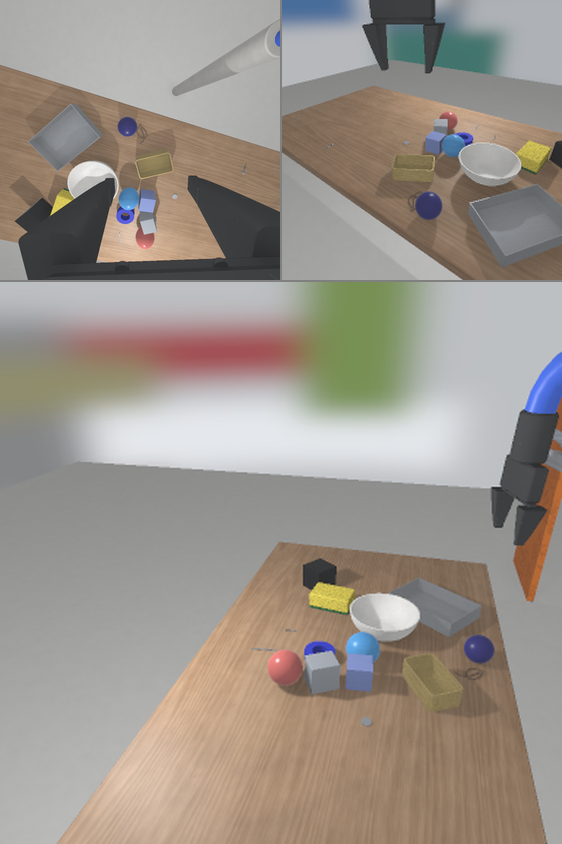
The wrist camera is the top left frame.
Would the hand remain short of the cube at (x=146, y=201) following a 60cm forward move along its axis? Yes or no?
No.
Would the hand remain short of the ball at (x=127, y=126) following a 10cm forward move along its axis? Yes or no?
Yes.
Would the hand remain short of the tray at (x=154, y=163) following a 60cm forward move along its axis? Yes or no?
No.
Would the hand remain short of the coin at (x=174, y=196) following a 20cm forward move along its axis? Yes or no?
Yes.
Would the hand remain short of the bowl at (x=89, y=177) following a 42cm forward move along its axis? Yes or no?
No.
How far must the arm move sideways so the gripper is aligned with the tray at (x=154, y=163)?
Right by 4.1cm.
